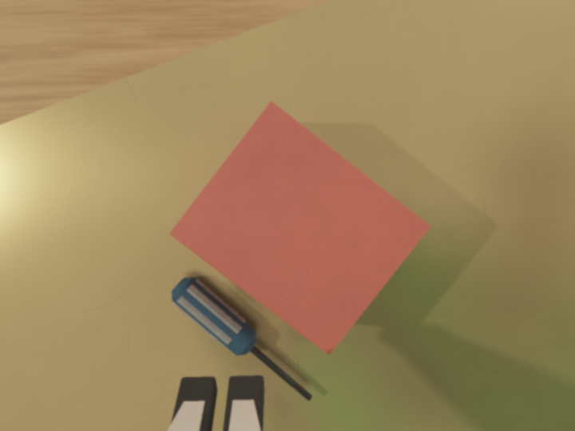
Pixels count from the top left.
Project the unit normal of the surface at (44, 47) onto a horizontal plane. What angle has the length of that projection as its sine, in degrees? 0
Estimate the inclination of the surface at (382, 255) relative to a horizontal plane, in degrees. 0
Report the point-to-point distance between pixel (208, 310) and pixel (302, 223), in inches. 2.6
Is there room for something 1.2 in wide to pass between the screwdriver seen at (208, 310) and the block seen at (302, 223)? No
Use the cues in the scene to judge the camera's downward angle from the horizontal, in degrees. 87
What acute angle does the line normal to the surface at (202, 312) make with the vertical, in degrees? 8
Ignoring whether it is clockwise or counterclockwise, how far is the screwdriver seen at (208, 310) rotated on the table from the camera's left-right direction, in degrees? 42
